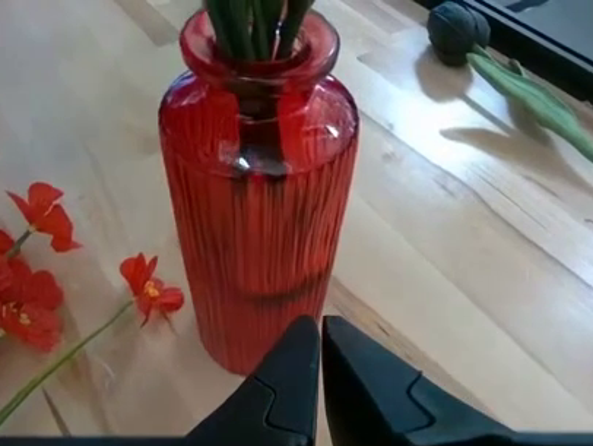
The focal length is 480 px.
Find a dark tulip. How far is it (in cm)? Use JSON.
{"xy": [459, 29], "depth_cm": 31.4}
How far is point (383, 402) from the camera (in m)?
0.067
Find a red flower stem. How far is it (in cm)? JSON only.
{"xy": [70, 353], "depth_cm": 19.3}
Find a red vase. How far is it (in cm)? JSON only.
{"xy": [259, 117], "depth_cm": 10.4}
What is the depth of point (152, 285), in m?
0.203
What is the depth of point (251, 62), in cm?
9.6
